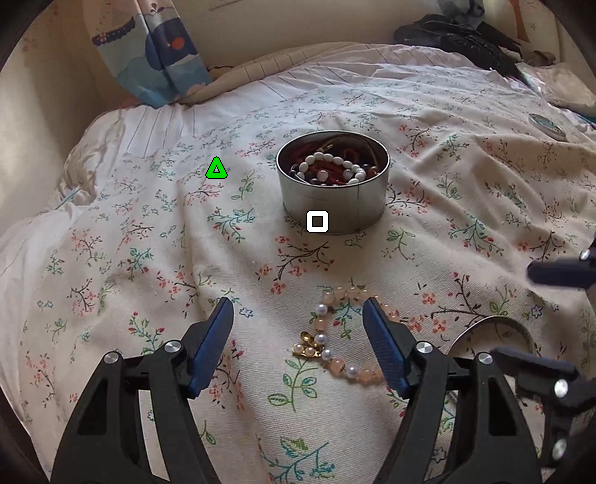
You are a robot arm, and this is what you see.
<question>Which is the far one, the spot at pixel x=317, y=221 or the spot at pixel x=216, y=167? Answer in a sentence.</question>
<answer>Ranking the spot at pixel x=317, y=221 and the spot at pixel x=216, y=167 by depth, the farther comes out as the spot at pixel x=216, y=167.</answer>
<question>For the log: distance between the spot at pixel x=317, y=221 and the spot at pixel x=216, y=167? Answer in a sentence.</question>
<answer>The actual distance between the spot at pixel x=317, y=221 and the spot at pixel x=216, y=167 is close to 19.1 centimetres.</answer>
